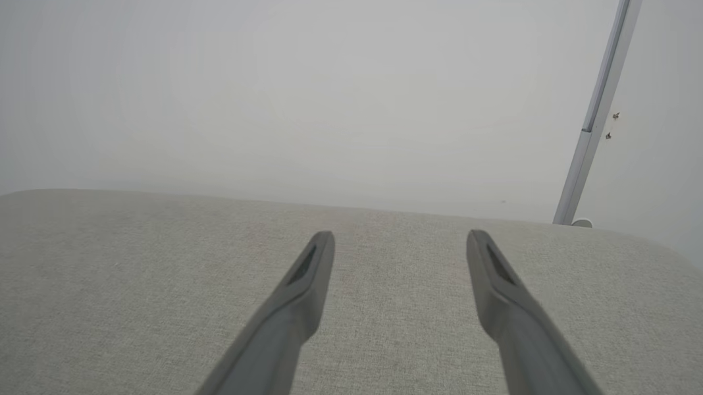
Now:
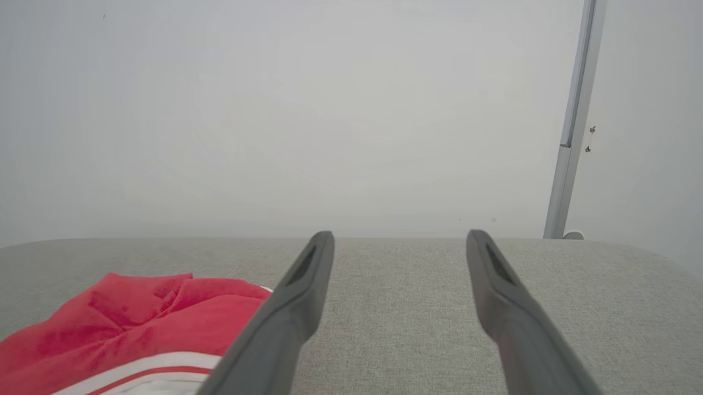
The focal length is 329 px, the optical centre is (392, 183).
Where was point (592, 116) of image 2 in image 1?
[617, 103]
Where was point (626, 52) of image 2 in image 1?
[661, 38]
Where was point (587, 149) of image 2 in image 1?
[608, 135]
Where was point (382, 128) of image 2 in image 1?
[399, 97]
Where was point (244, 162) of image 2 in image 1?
[254, 123]
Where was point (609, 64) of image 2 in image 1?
[642, 48]
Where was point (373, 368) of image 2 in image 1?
[382, 340]
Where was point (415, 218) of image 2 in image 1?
[423, 193]
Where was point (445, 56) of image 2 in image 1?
[471, 25]
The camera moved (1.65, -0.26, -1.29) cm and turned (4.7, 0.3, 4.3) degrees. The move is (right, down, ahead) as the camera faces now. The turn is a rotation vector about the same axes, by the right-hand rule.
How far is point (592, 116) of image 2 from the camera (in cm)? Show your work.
In image 1: (617, 103)
Lens distortion: small
Corrected for the turn = (617, 103) rotated by (-4.7, -0.3, -4.3) degrees = (605, 115)
Shift in x = 605 - 592 = 13 px
Pixels from centre = 605 - 392 = 213 px
Depth = (focal length * move right - pixels from centre * move ahead) / shift = (329 * 1.65 - 213 * (-1.29)) / 13 = (542.85 - (-274.77)) / 13 = 817.62 / 13 = 62.9 cm
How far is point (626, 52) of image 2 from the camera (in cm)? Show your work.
In image 1: (661, 38)
Lens distortion: too large to triangulate
Depth by eye: about 59.2 cm
